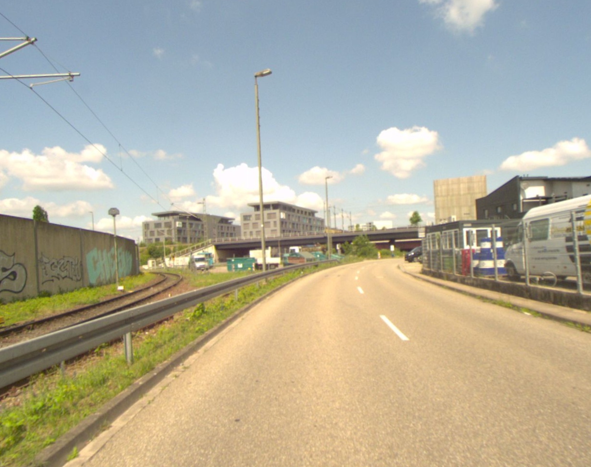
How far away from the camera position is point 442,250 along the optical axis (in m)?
22.2

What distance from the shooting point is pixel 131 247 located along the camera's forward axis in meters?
42.5

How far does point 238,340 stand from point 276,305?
225 inches

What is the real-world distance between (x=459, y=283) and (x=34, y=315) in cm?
1684

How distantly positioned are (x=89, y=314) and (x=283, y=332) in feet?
32.5

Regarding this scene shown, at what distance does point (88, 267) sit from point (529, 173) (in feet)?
143

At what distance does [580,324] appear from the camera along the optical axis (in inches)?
344

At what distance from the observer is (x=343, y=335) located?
8.77 metres

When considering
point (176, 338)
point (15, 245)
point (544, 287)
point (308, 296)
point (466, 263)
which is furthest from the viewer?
point (15, 245)

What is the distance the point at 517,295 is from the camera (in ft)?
42.3

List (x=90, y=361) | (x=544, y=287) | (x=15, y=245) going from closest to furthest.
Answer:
(x=90, y=361) → (x=544, y=287) → (x=15, y=245)

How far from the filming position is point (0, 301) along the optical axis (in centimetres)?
1875

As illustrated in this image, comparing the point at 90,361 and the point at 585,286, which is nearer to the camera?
the point at 90,361

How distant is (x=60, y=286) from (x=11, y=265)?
16.2 ft

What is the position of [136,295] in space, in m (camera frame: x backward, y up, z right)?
(-23.66, -3.37, -8.60)

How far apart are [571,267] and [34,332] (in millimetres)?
14983

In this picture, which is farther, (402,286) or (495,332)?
(402,286)

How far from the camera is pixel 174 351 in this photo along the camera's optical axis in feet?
23.1

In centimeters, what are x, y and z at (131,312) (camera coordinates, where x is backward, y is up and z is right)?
(-1603, -293, -604)

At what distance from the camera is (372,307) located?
42.4 ft

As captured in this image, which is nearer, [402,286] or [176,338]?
[176,338]

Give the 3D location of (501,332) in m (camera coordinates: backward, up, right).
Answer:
(-8.61, -1.97, 4.09)

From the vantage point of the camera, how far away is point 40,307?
60.5 feet
